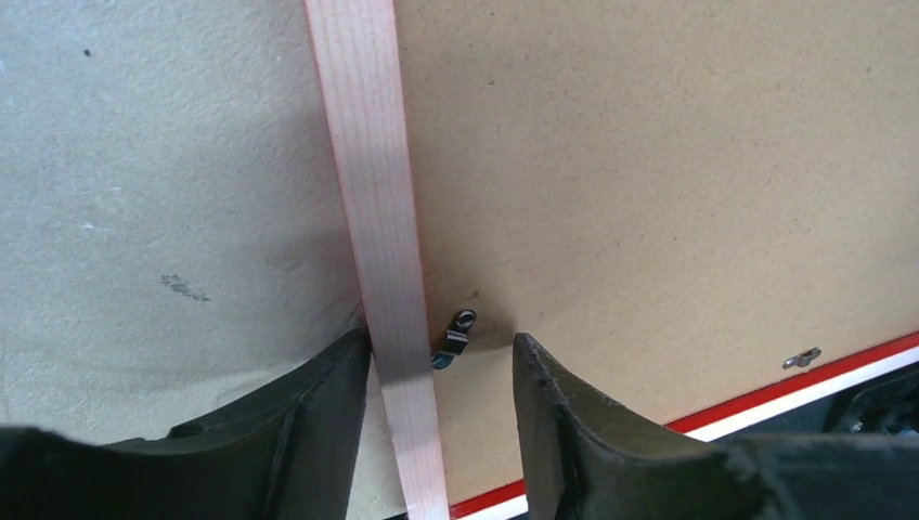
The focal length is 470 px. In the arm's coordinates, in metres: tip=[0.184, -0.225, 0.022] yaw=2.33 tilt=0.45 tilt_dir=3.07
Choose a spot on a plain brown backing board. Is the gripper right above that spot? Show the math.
Plain brown backing board: at (664, 145)
Going straight down, the gripper lands at: (433, 324)
Offset right in the image ≈ 0.079 m
Offset up in the image ≈ 0.054 m
Image right, in the arm's axes = (cos(yaw), sin(yaw)) = (cos(2.33), sin(2.33)) = (-0.688, 0.725)
Image up, in the arm's axes = (-sin(yaw), cos(yaw)) = (-0.725, -0.688)
Move = offset right × image right + offset up × image up = 0.079 × (-0.688, 0.725) + 0.054 × (-0.725, -0.688) = (-0.094, 0.020) m
Goal = tip + move = (0.184, -0.225) + (-0.094, 0.020) = (0.090, -0.205) m
Distance to move = √((-0.094)² + 0.020²) = 0.096 m
Lined up (within 0.02 m)? 0.096 ≥ 0.02, so no
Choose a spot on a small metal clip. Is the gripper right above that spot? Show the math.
Small metal clip: at (454, 341)
Going straight down, the gripper lands at: (433, 324)
Offset right in the image ≈ 0.007 m
Offset up in the image ≈ -0.008 m
Image right, in the arm's axes = (cos(yaw), sin(yaw)) = (cos(2.33), sin(2.33)) = (-0.688, 0.725)
Image up, in the arm's axes = (-sin(yaw), cos(yaw)) = (-0.725, -0.688)
Move = offset right × image right + offset up × image up = 0.007 × (-0.688, 0.725) + (-0.008) × (-0.725, -0.688) = (0.001, 0.011) m
Goal = tip + move = (0.184, -0.225) + (0.001, 0.011) = (0.185, -0.214) m
Distance to move = √(0.001² + 0.011²) = 0.011 m
Lined up (within 0.02 m)? 0.011 < 0.02, so yes
